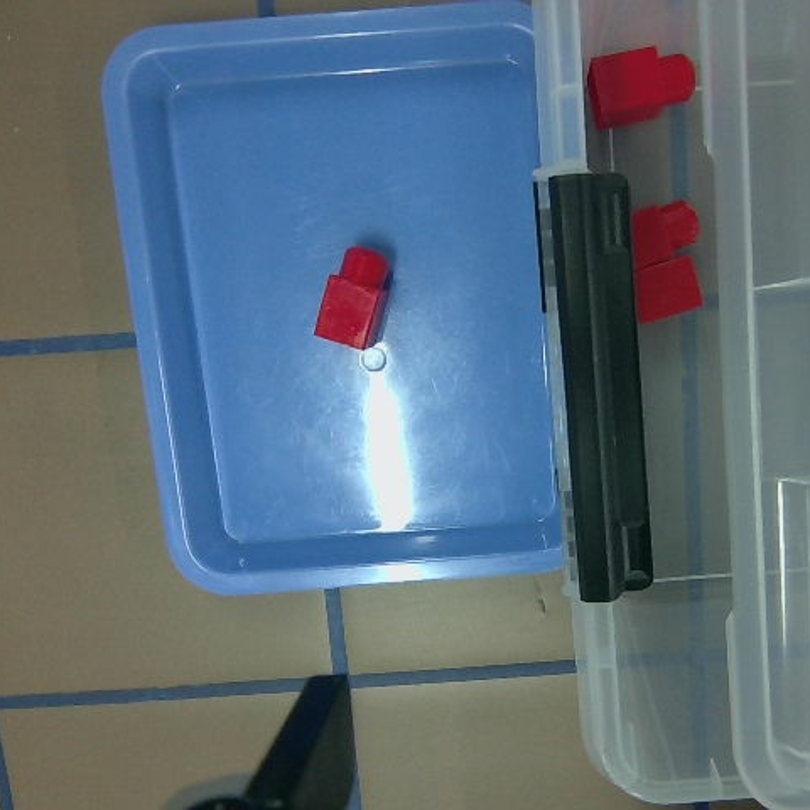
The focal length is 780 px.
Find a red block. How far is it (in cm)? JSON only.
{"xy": [630, 83], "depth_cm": 43.1}
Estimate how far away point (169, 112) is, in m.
0.464
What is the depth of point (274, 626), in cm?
51.9
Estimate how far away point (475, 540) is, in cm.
49.9
